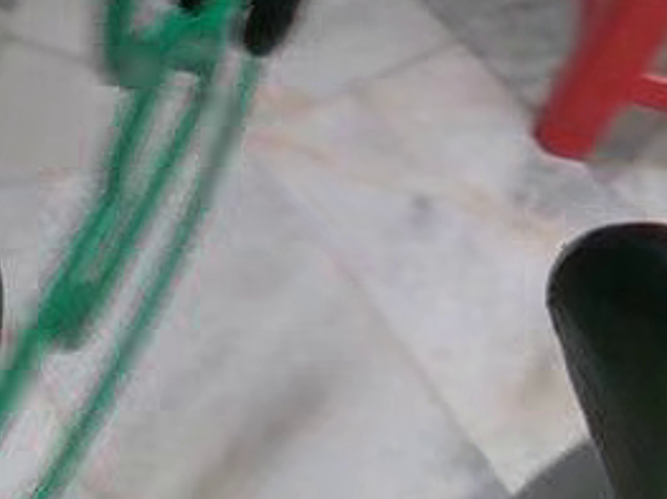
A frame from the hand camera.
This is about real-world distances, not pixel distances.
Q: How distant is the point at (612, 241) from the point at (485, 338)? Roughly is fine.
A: 917 millimetres.
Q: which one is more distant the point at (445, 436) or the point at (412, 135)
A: The point at (412, 135).
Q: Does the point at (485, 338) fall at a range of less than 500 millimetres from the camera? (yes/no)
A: No.
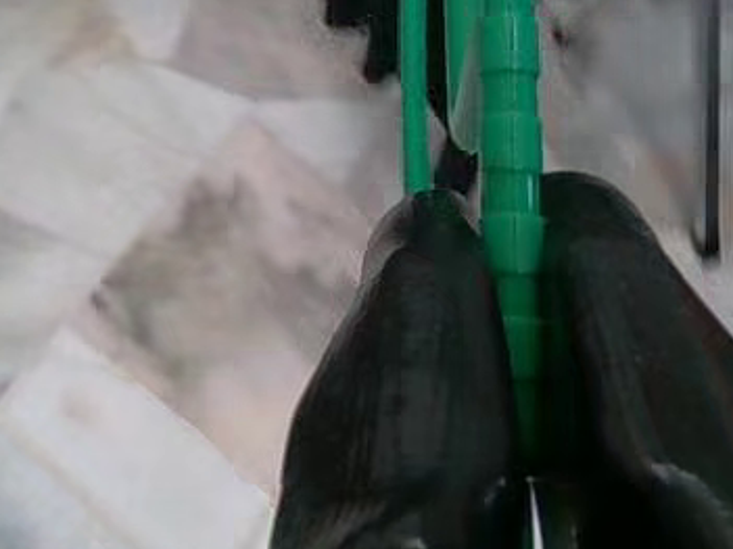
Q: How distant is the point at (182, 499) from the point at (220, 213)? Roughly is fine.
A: 356 millimetres.
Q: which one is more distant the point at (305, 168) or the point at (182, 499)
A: The point at (305, 168).
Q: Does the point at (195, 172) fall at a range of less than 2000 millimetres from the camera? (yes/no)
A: Yes.
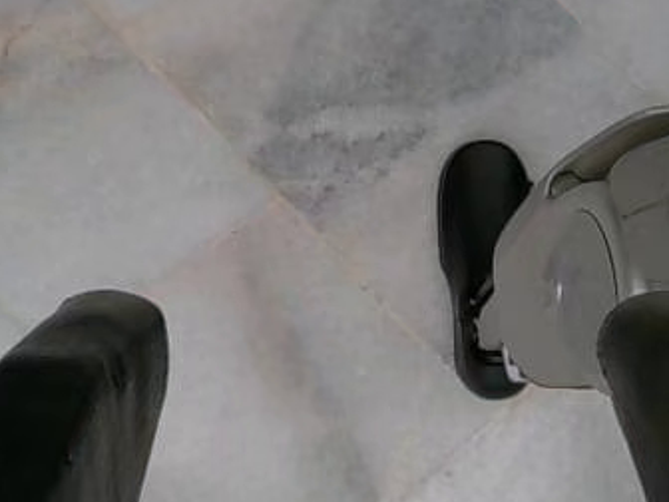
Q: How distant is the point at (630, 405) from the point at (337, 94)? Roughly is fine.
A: 535 millimetres.
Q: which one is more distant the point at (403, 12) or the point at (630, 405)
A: The point at (403, 12).
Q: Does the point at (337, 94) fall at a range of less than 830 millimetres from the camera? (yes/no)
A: Yes.
